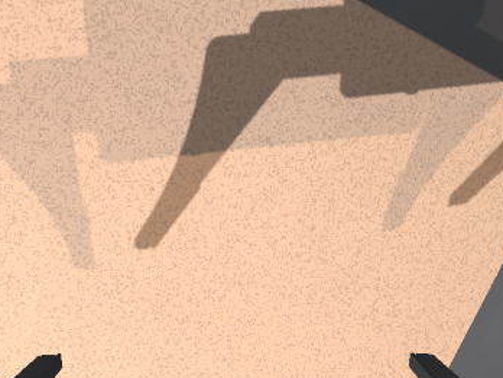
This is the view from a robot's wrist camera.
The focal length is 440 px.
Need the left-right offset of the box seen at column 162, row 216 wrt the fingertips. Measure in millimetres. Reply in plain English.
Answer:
Seen from the wrist camera, the box is offset from the fingertips by 24 millimetres left.
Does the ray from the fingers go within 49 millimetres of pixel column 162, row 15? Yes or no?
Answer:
no
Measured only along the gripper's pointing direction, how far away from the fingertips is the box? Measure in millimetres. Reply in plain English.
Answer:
The gripper's remaining advance to be level with the box is 38 millimetres.
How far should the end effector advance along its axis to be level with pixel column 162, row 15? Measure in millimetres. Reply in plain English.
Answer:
Counting only the direction the gripper points, pixel column 162, row 15 is ahead of the jaw tips by 37 millimetres.
